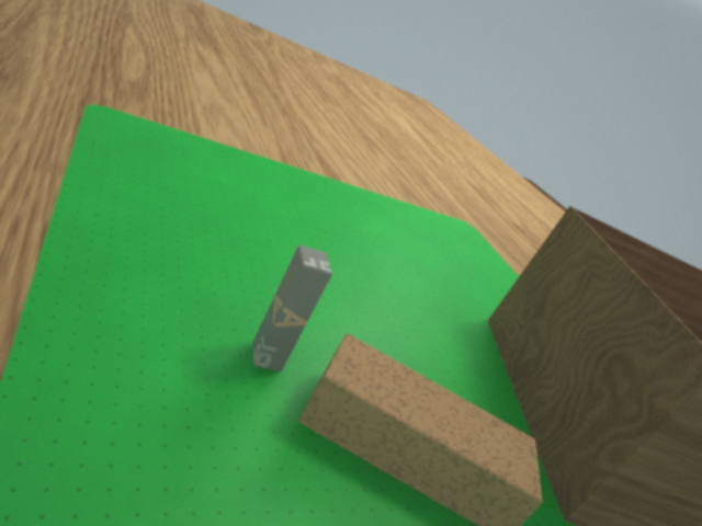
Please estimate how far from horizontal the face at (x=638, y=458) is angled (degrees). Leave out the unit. 90
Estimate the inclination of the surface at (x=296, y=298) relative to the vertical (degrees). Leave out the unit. 0
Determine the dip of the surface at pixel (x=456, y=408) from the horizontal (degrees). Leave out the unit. 0
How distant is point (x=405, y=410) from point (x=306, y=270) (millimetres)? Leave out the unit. 77
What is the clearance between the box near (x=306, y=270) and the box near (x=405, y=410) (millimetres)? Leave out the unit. 19
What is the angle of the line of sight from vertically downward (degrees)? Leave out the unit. 64
